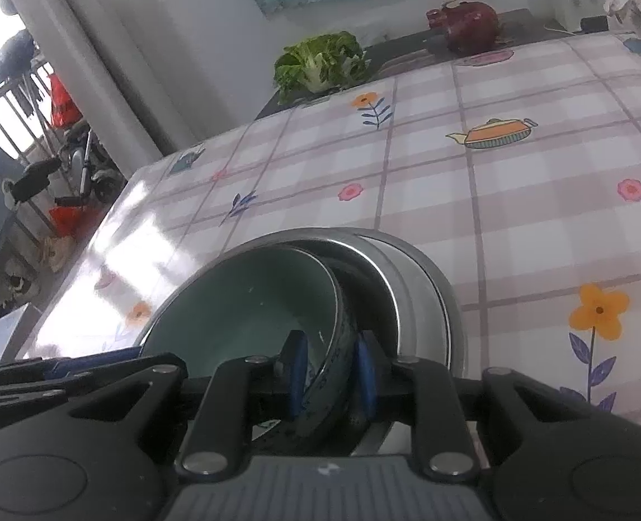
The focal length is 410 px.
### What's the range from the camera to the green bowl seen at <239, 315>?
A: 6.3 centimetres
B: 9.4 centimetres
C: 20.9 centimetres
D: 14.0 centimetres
C: 20.9 centimetres

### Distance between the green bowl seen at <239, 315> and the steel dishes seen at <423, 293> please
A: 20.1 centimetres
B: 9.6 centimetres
B: 9.6 centimetres

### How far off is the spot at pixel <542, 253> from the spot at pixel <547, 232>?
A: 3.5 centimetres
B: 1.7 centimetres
B: 1.7 centimetres

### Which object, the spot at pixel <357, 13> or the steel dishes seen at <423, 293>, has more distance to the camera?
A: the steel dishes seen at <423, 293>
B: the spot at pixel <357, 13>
B: the spot at pixel <357, 13>

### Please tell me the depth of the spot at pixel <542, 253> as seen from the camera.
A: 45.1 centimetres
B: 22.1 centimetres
B: 22.1 centimetres

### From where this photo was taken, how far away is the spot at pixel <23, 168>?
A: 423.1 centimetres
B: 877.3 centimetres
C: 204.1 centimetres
C: 204.1 centimetres

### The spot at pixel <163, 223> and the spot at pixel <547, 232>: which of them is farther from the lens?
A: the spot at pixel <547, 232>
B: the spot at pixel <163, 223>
B: the spot at pixel <163, 223>

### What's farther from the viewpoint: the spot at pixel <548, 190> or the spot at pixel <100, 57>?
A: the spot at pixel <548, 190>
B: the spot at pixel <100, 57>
B: the spot at pixel <100, 57>

